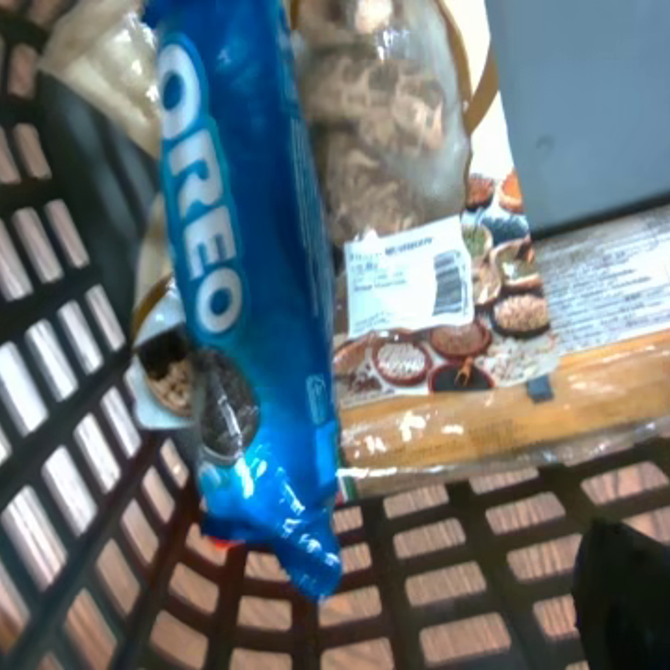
> Which side of the frame, left or right, would you cut away to lose the barcode at column 451, row 278 while keeping the snack packet at column 248, row 241?
right
> The barcode at column 451, row 278 would fall on which page of a book spread, left or right, if the image is printed as-is?
right
> If the snack packet at column 248, row 241 were pushed straight away from the printed label at column 397, row 263, which way would it move from the camera's view, left or right?
left
